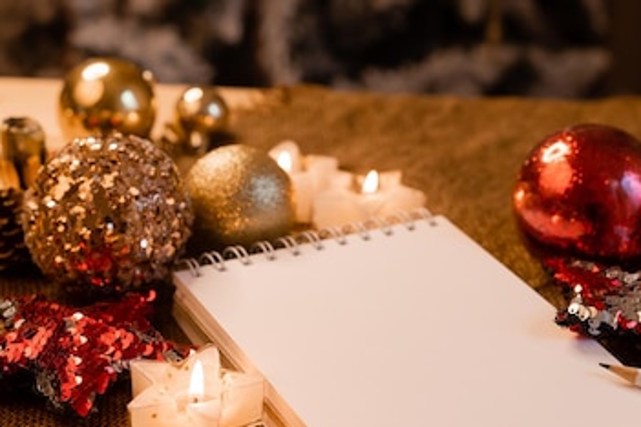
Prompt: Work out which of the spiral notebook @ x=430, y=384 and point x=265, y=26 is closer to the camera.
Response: The spiral notebook @ x=430, y=384

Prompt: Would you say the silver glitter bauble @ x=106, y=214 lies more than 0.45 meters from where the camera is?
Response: Yes

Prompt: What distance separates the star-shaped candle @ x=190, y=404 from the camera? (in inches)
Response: 32.0 inches

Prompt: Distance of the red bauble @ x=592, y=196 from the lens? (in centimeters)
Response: 92.7 centimeters

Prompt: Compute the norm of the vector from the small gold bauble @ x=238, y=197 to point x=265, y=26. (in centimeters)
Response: 60.8 centimeters

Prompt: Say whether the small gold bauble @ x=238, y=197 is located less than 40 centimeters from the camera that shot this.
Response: No

